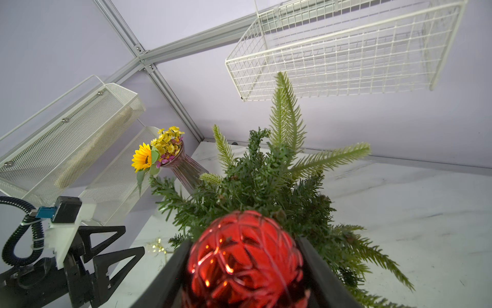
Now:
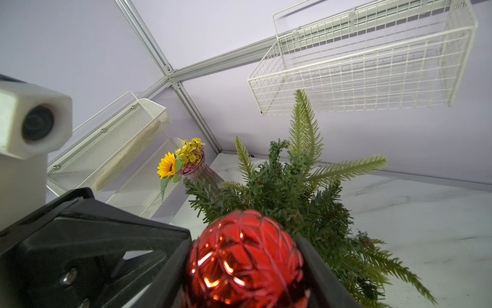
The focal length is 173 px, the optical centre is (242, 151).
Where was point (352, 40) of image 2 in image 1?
[336, 19]
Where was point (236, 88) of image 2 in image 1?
[216, 72]
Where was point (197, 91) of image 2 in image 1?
[173, 74]
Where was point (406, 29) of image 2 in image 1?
[391, 9]
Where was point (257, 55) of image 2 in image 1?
[237, 35]
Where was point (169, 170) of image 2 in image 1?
[145, 162]
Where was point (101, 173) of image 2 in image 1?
[64, 168]
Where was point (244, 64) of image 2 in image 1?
[223, 44]
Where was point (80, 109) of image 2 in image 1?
[33, 95]
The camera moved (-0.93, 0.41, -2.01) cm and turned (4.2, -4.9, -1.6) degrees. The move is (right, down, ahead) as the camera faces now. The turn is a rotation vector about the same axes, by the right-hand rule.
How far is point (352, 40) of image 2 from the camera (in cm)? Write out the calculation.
Same point in image 1: (336, 19)
Lens distortion: small, but non-square pixels can throw off triangulation
Depth by eye ≈ 33.6 cm
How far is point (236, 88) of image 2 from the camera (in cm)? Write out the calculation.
Same point in image 1: (216, 72)
Lens distortion: small, but non-square pixels can throw off triangulation
Depth by eye ≈ 59.0 cm
